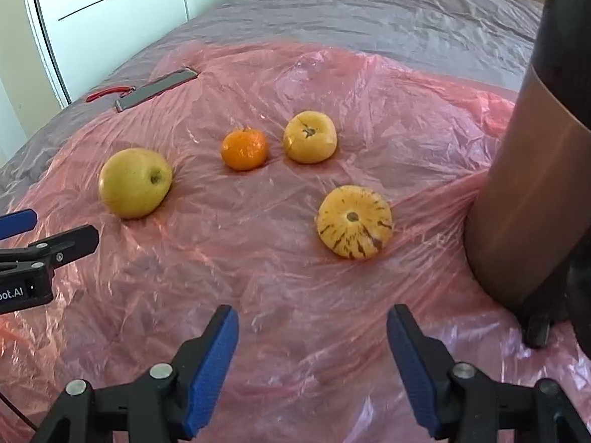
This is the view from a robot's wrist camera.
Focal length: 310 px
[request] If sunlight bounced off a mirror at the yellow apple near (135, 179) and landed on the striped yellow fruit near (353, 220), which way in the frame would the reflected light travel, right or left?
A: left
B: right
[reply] B
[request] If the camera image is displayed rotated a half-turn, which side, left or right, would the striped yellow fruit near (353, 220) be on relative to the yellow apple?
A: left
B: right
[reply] A
